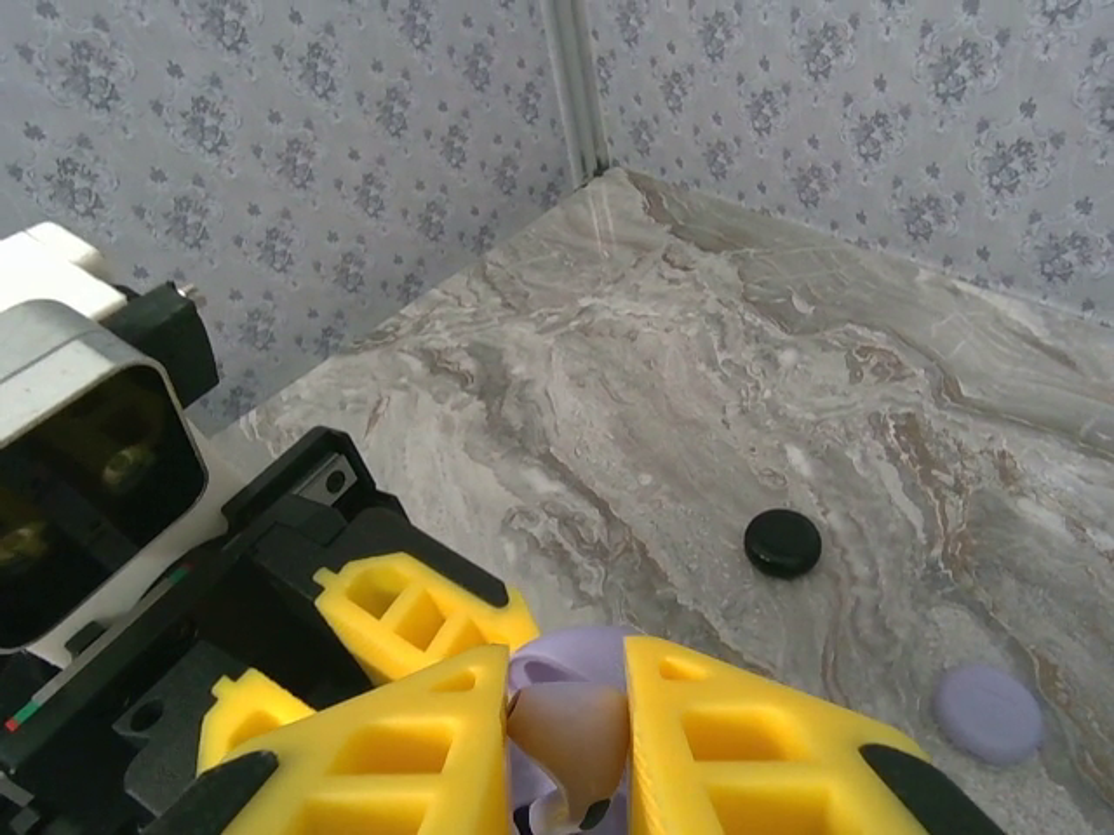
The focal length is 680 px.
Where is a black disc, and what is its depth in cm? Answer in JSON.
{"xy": [782, 545], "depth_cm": 44.1}
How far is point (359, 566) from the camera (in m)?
0.143
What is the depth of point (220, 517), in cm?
16.3
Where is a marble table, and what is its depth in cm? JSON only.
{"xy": [697, 385], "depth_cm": 57.6}
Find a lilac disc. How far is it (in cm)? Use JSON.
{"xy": [987, 710], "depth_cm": 35.5}
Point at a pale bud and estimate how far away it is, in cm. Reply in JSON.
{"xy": [573, 733], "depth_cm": 8.3}
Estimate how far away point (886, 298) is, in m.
0.602
